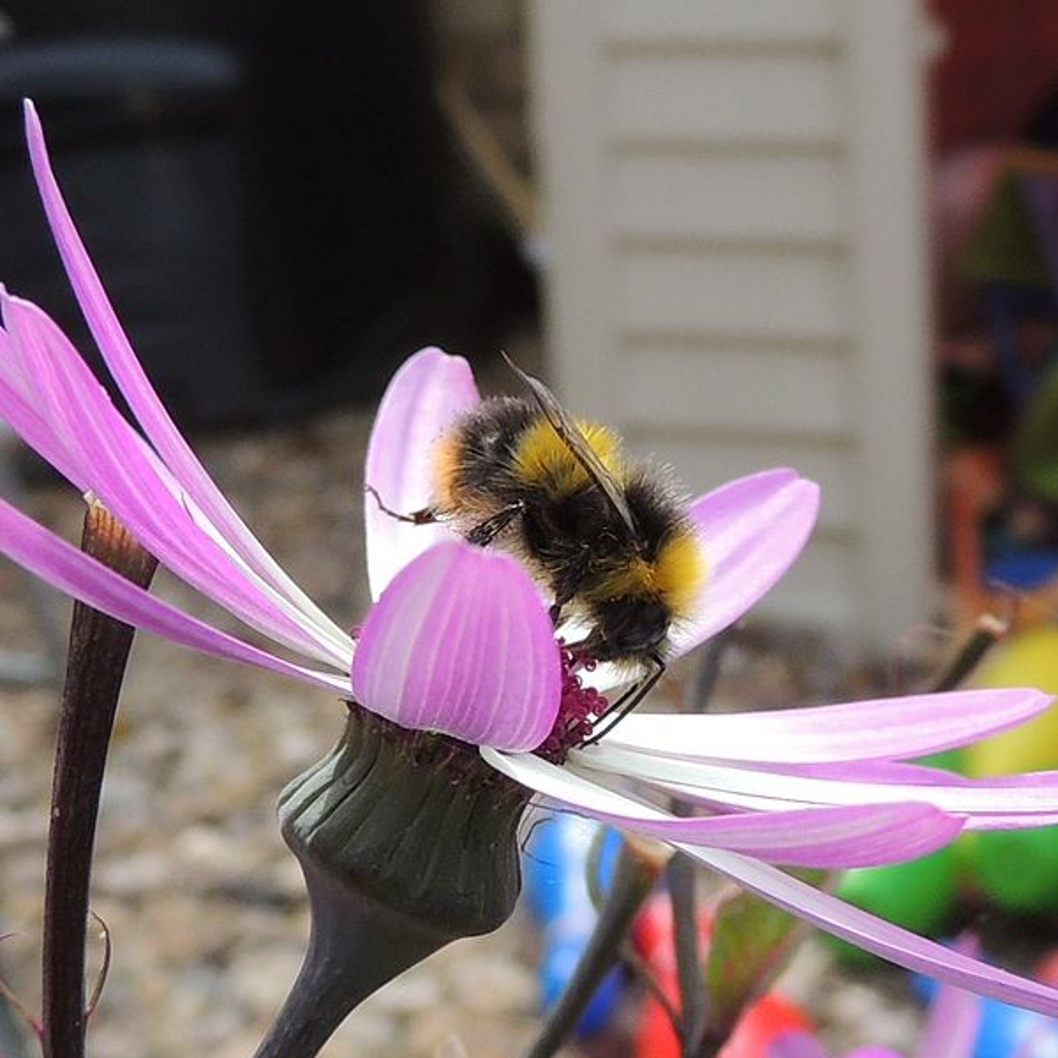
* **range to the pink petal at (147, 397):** 12.6 cm
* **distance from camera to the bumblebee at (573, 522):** 13.4 cm
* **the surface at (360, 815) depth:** 12.8 cm
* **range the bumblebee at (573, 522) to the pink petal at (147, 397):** 2.3 cm
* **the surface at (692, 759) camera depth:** 13.8 cm
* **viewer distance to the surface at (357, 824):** 12.7 cm
